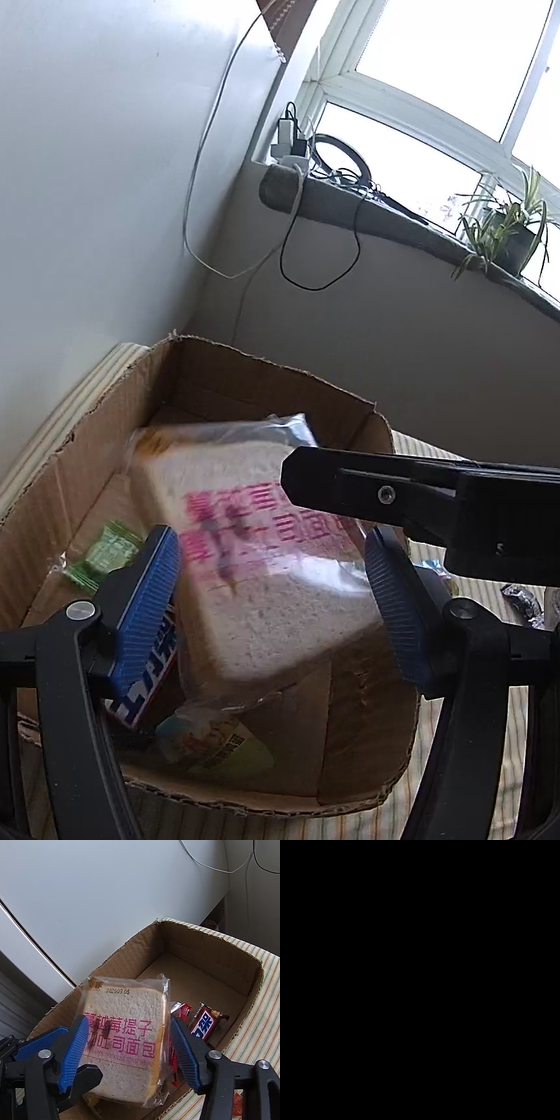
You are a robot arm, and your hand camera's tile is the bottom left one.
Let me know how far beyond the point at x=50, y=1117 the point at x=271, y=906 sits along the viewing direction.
405 millimetres.
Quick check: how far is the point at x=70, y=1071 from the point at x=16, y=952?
187 millimetres.
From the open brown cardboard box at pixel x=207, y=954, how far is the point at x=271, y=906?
477 millimetres.
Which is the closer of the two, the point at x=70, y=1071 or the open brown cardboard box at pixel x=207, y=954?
The point at x=70, y=1071.
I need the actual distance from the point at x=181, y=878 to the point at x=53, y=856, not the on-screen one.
285 millimetres.
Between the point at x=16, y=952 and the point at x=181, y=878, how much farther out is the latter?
164 millimetres.
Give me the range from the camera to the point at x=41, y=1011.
395 millimetres.
